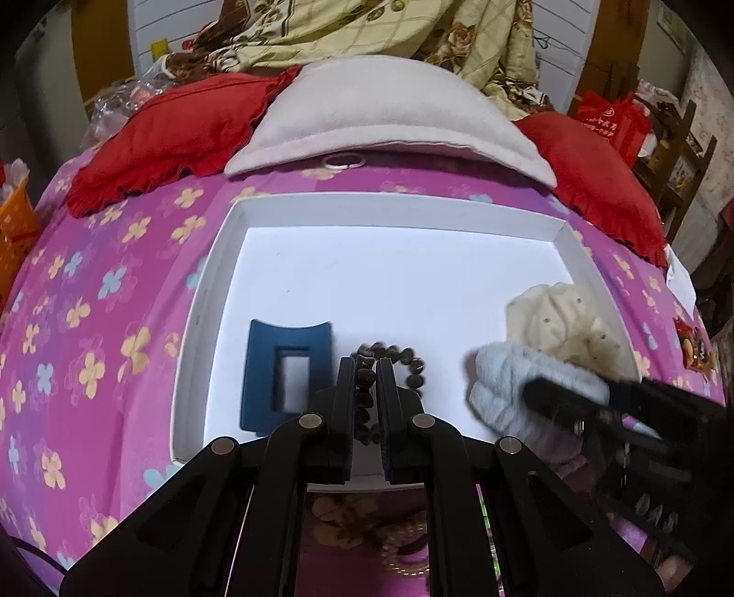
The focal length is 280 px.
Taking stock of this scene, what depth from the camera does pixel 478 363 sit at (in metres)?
0.15

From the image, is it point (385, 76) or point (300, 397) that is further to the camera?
point (385, 76)

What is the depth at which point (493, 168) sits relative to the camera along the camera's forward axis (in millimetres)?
339

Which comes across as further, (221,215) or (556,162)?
(556,162)

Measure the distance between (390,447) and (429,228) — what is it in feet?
0.71

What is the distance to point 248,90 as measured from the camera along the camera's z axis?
282 mm

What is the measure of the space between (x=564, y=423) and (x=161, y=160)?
1.510 ft

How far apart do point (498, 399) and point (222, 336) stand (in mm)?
179

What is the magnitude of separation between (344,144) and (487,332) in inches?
9.24

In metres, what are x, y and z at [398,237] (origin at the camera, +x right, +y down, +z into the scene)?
(0.031, -0.055, 0.241)

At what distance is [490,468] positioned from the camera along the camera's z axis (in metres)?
0.06

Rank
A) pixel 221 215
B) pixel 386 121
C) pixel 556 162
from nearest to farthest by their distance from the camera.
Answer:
pixel 221 215
pixel 386 121
pixel 556 162

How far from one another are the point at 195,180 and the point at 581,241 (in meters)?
0.48

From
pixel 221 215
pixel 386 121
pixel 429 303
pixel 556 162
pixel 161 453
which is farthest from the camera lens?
pixel 556 162

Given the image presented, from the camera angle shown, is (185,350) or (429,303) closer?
(185,350)

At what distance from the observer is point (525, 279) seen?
0.23 metres

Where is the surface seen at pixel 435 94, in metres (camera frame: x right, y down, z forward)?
(0.086, -0.246, 0.264)

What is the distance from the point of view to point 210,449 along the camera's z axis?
0.06 meters

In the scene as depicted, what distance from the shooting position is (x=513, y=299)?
0.21 m

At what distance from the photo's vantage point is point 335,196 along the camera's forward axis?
0.22m

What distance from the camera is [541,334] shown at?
0.17 meters

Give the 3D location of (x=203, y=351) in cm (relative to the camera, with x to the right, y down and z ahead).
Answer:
(-10.1, 3.2, 15.7)

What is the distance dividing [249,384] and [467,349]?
141mm
